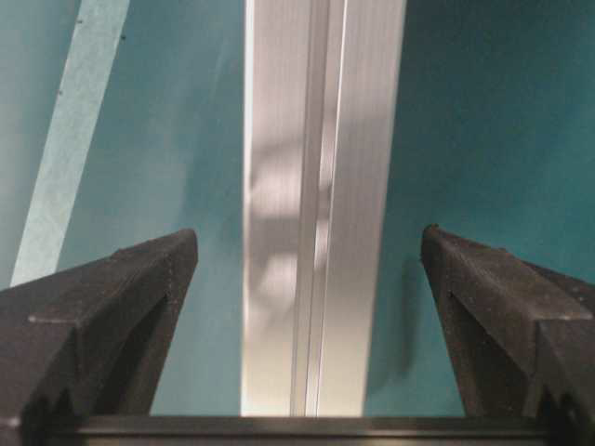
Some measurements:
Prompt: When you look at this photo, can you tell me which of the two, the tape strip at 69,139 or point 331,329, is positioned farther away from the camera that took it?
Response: The tape strip at 69,139.

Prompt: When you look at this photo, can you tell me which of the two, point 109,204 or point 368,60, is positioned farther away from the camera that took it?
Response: Point 109,204.

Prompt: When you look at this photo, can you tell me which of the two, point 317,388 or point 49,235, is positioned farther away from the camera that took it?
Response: Point 49,235.

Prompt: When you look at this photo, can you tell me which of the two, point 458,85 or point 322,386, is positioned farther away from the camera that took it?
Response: Point 458,85.

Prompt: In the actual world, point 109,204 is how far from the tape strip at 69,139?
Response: 2.2 cm.

